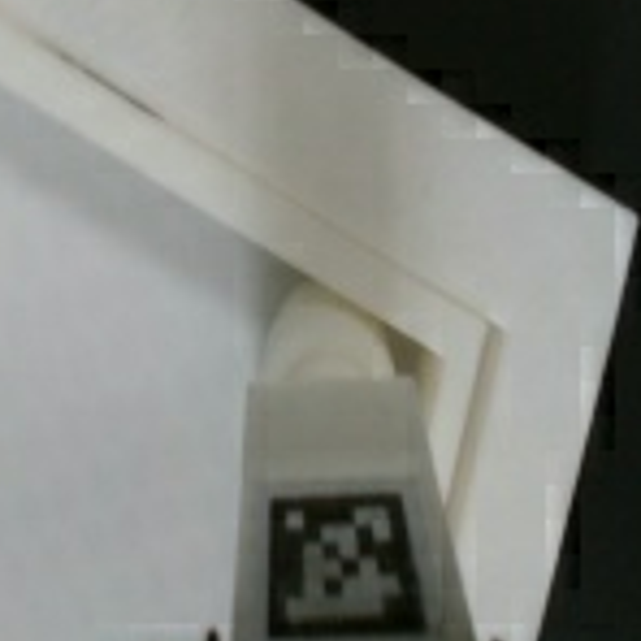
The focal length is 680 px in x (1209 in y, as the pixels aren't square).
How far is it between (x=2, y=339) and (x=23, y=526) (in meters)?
0.027

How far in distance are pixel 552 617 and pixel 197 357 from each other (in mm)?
97

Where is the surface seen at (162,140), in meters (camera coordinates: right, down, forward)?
(-0.031, -0.020, 0.134)

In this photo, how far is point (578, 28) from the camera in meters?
0.157

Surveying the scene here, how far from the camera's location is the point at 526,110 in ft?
0.523

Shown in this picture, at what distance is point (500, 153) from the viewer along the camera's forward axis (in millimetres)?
133

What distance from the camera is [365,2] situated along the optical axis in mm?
156

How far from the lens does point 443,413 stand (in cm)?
13.9

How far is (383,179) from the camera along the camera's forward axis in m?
0.134

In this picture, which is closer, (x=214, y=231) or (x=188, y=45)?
(x=188, y=45)

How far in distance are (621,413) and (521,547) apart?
1.72 inches

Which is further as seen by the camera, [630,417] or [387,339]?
[630,417]

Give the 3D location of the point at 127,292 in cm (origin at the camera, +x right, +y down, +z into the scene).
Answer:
(-4.6, -0.4, 16.4)

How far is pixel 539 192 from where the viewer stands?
0.134 m

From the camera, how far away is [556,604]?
17.5cm

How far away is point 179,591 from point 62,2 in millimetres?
85

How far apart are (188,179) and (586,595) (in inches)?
4.56

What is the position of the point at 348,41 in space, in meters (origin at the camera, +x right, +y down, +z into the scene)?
(0.005, -0.030, 0.131)

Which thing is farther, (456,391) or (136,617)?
(136,617)

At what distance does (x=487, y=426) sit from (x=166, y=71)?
0.075 meters

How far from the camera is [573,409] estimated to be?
0.456 feet
